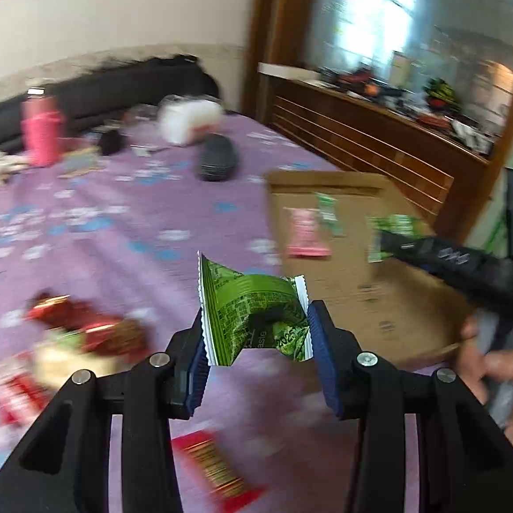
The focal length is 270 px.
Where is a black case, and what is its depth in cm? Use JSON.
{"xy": [217, 158], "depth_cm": 42.0}
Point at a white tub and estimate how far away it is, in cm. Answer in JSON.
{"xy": [190, 121], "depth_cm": 48.3}
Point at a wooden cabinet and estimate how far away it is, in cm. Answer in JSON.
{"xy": [376, 143], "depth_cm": 92.8}
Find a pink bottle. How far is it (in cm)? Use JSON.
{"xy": [40, 134], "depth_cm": 37.5}
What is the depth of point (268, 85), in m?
1.37
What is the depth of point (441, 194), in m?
0.80
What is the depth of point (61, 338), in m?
0.16
